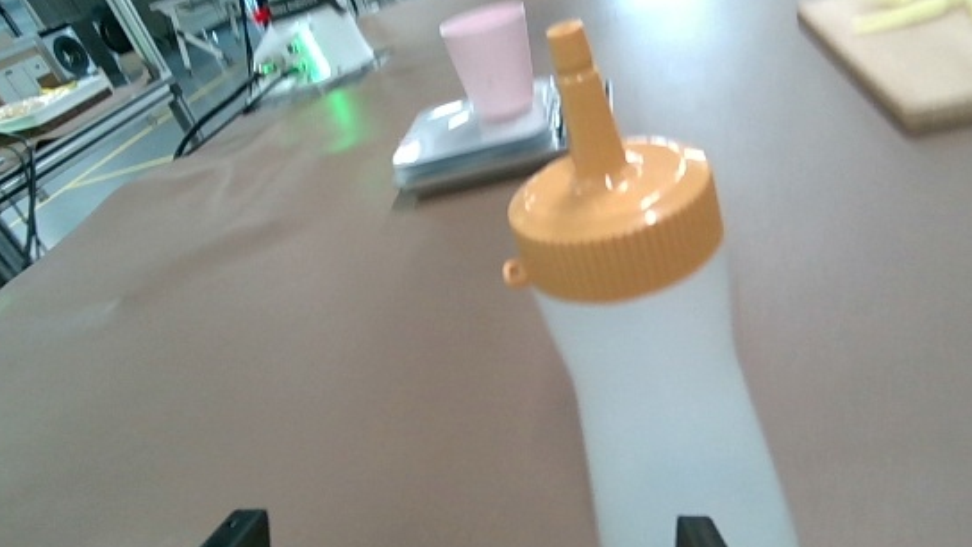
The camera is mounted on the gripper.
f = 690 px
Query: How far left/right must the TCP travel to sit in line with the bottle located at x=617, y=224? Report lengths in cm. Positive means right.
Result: +3.1
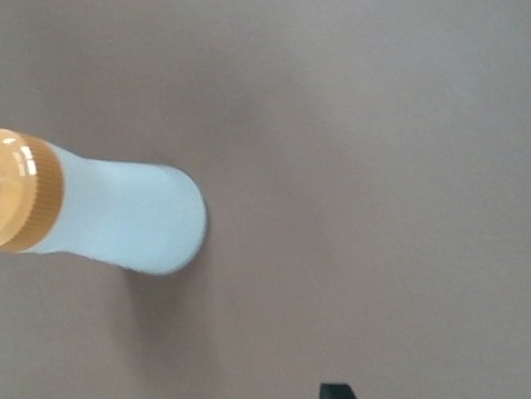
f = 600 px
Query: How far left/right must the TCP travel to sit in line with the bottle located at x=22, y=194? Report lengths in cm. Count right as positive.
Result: -5.5
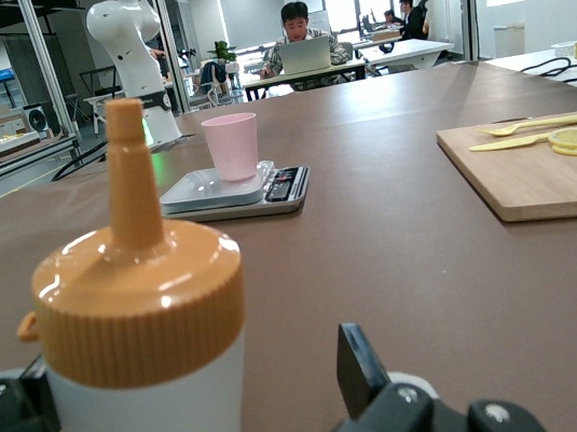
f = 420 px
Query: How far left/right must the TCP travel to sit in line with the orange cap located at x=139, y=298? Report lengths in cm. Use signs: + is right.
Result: -1.2
